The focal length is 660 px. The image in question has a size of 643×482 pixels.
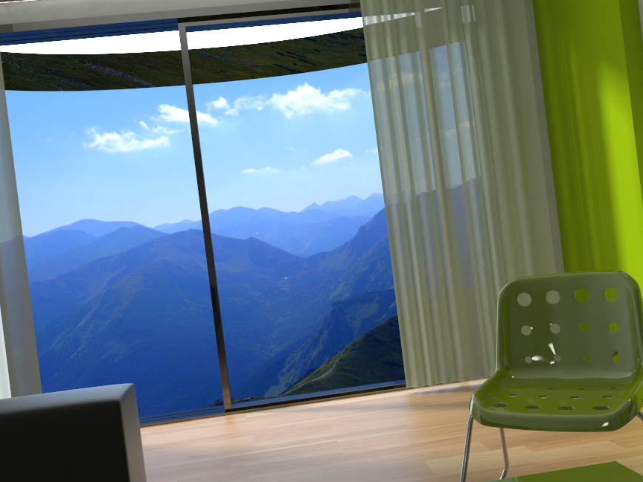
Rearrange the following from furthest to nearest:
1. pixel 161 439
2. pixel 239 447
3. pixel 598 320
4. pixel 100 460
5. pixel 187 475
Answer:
pixel 161 439
pixel 239 447
pixel 187 475
pixel 598 320
pixel 100 460

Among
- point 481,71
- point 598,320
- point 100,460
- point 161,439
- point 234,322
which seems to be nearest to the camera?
point 100,460

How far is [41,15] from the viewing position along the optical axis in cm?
392

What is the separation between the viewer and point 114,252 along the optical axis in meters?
9.75

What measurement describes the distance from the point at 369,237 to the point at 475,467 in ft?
25.1

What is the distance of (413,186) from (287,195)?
6323 mm

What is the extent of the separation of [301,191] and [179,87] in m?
2.45

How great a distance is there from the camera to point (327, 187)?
10.3 metres

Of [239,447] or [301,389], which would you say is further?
[301,389]

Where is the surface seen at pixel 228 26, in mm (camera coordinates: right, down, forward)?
(-581, -1344, 4147)

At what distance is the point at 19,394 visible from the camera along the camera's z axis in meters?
3.70

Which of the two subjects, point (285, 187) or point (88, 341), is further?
point (285, 187)

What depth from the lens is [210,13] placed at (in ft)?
13.2

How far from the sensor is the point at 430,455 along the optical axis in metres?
2.83

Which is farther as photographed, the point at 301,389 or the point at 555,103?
the point at 301,389

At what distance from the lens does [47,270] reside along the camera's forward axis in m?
9.31

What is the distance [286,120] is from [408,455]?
799 cm

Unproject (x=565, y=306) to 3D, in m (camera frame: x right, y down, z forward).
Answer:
(0.82, 0.22, 2.24)

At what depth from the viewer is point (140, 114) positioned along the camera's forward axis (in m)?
9.95

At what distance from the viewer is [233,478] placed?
2810 mm

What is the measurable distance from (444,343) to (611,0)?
208 centimetres

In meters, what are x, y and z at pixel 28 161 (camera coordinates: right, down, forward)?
(-4.16, -1.13, 9.29)

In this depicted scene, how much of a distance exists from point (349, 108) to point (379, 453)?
7.88m
